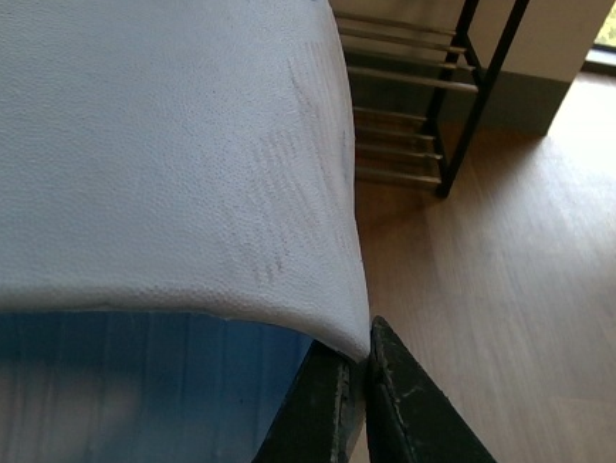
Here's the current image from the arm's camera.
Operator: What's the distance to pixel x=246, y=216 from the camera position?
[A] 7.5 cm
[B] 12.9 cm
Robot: [A] 7.5 cm
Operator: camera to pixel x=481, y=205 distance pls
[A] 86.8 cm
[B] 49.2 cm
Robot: [A] 86.8 cm
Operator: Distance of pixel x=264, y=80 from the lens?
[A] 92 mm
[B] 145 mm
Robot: [A] 92 mm
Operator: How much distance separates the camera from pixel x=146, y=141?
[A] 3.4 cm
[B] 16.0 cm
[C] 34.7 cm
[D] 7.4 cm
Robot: [D] 7.4 cm
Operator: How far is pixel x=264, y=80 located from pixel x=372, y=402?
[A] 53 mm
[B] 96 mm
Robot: [A] 53 mm
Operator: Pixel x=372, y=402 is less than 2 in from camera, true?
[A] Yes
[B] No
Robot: [B] No
